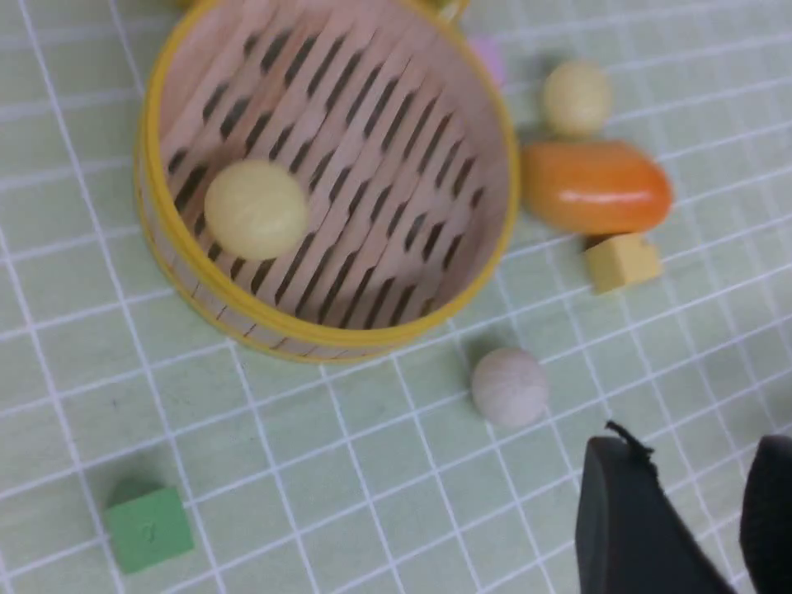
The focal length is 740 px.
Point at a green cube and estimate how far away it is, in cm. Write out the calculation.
Location: (149, 530)
Edges: (136, 497), (160, 562)
Span in the image = √((160 - 136)² + (562 - 497)²) = 69 px
True span ≈ 3.5 cm
Depth = focal length · true span / span in the image = 740 · 3.5 / 69 = 37.5 cm
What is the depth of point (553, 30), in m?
0.640
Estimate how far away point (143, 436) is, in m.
0.426
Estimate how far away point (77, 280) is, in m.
0.433
